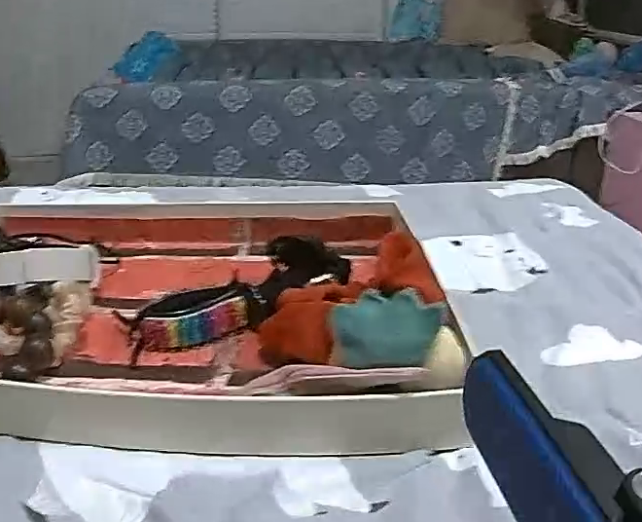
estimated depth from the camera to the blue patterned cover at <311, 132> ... 1.62 m.
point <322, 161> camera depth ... 1.65 m.
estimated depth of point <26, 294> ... 0.32 m.
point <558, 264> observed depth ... 0.43 m.
